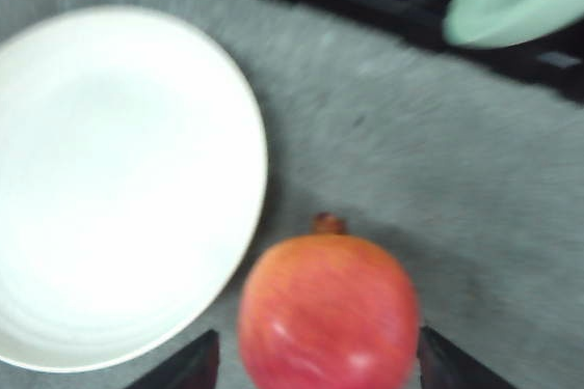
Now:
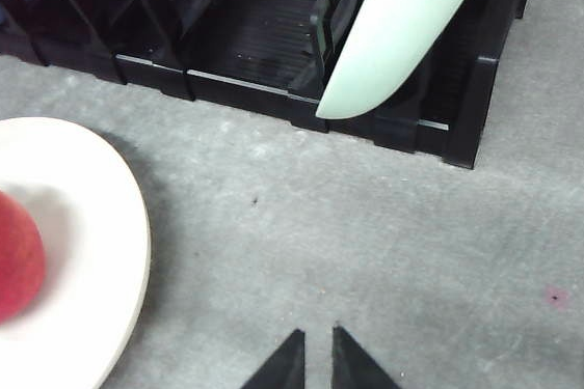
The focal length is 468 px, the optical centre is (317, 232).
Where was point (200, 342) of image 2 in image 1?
hidden
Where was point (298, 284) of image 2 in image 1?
[403, 208]
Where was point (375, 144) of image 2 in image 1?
[491, 70]
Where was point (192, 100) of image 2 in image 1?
[293, 1]
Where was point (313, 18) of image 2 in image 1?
out of view
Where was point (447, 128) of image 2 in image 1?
[575, 63]
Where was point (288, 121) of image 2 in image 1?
[398, 36]
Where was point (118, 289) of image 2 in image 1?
[231, 199]
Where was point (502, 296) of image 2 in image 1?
out of view
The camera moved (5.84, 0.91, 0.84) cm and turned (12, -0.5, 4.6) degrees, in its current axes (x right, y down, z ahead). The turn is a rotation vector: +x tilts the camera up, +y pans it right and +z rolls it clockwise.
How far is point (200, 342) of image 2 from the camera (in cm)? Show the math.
In image 1: hidden, so can't triangulate
Estimated depth ≈ 23.7 cm
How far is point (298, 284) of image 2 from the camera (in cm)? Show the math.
In image 1: (403, 208)
Lens distortion: small
Corrected for the turn = (403, 208) rotated by (-12, 0.5, -4.6) degrees = (410, 299)
Shift in x = 410 - 298 = 112 px
Pixels from centre = 410 - 317 = 93 px
Depth = (focal length * move right - pixels from centre * move ahead) / shift = (468 * 5.84 - 93 * 0.84) / 112 = (2733.12 - 78.12) / 112 = 2655 / 112 = 23.7 cm
